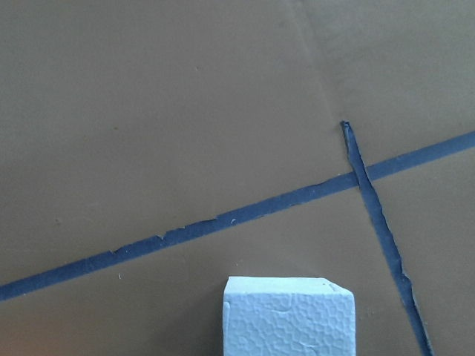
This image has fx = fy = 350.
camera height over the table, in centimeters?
About 22.1 centimetres.
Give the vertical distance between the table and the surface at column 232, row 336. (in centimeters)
About 5.6 centimetres.
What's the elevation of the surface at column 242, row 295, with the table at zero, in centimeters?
About 5.5 centimetres.
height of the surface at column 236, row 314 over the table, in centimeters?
About 5.6 centimetres.
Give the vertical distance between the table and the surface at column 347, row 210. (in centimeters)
About 0.0 centimetres.
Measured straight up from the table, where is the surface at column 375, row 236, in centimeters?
About 0.0 centimetres.
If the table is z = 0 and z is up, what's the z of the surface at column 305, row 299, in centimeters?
About 5.4 centimetres.
